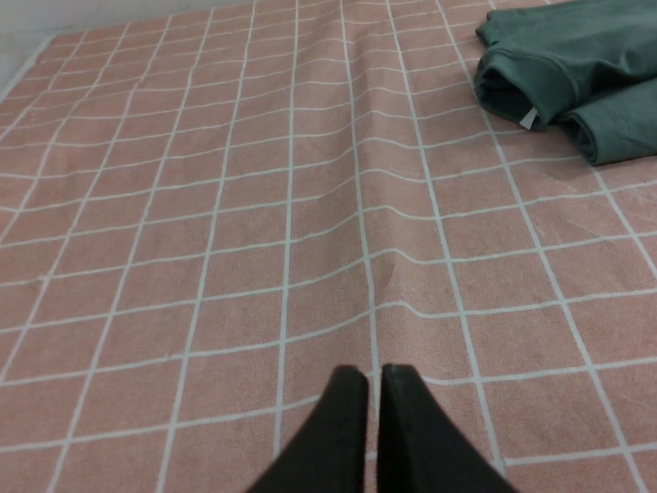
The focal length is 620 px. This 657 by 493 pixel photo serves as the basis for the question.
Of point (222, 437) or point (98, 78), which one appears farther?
point (98, 78)

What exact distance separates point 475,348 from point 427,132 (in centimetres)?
19.8

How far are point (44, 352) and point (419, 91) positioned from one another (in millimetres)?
319

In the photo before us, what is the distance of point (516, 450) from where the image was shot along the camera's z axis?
0.239 metres

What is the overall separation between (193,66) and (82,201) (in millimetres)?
214

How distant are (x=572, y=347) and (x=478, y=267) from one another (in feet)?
0.220

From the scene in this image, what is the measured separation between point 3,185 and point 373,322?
0.326m

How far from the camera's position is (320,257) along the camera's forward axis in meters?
0.350

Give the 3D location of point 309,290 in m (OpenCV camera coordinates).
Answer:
(-0.010, 0.024, 0.331)

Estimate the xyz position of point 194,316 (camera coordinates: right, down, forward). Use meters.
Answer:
(-0.071, 0.037, 0.333)

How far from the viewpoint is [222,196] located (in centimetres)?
41.8

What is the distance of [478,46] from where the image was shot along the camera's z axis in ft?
1.717

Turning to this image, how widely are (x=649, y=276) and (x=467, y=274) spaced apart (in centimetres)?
8.7

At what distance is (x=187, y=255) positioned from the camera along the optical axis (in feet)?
1.231

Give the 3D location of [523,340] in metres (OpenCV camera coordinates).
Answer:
(0.089, 0.043, 0.278)

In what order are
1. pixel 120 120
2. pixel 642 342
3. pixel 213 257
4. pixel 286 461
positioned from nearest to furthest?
pixel 286 461
pixel 642 342
pixel 213 257
pixel 120 120

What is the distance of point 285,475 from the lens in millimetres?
78

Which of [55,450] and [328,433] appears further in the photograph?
[55,450]

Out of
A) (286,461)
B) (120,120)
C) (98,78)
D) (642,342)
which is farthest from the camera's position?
(98,78)

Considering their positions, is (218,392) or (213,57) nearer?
(218,392)

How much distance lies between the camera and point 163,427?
281mm

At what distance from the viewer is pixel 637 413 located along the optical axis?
0.241m

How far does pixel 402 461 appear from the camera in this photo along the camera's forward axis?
0.084m
